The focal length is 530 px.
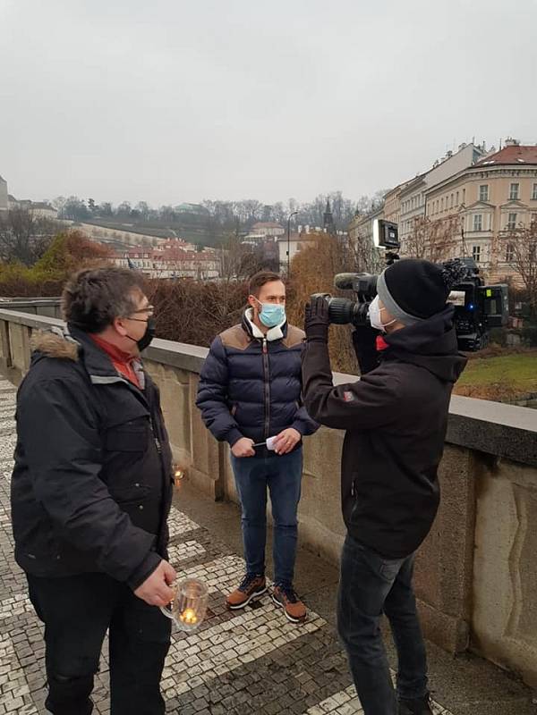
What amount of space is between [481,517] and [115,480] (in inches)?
70.3

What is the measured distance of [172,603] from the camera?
1.99 meters

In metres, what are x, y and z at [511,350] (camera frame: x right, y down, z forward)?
(16.76, -0.46, 36.75)

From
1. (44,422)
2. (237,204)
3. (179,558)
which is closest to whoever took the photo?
(44,422)

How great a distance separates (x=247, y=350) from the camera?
10.3ft

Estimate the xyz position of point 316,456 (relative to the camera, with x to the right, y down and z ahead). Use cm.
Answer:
(33, 67, 363)

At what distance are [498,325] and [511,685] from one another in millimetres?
1762

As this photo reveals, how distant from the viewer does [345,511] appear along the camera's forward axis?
2139 mm

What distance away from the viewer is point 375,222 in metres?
2.47

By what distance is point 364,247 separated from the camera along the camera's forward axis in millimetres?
28688

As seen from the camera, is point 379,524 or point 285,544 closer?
point 379,524

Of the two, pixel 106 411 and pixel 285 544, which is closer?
pixel 106 411

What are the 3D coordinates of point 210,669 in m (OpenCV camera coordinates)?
(-0.29, 1.56, 2.65)

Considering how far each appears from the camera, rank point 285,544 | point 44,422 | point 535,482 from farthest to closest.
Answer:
1. point 285,544
2. point 535,482
3. point 44,422

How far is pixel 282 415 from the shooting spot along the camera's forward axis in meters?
3.14

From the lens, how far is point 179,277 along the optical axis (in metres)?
34.3

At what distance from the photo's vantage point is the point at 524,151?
56.8m

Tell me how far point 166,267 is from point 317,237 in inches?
619

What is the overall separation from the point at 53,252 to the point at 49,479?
3862cm

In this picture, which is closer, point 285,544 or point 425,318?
point 425,318

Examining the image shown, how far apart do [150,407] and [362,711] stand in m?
1.67

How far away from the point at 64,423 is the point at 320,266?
29030 mm

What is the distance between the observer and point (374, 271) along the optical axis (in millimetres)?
25875
